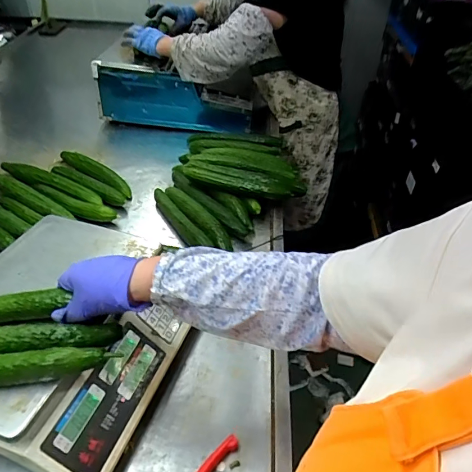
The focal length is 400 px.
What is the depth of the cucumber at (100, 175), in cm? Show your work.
Opposite edges: (61, 152), (132, 194)
Physical size ≈ 19.8 cm
Size in the image = sqrt((132 - 61)^2 + (194 - 152)^2) = 82 px
Distance from the camera = focal length * physical size / size in the image = 400 * 19.8 / 82 = 96.6 cm
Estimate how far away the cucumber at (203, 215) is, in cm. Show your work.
Opposite edges: (171, 187), (233, 250)
Physical size ≈ 18.6 cm
Size in the image = sqrt((233 - 171)^2 + (250 - 187)^2) = 88 px
Distance from the camera = focal length * physical size / size in the image = 400 * 18.6 / 88 = 84.5 cm
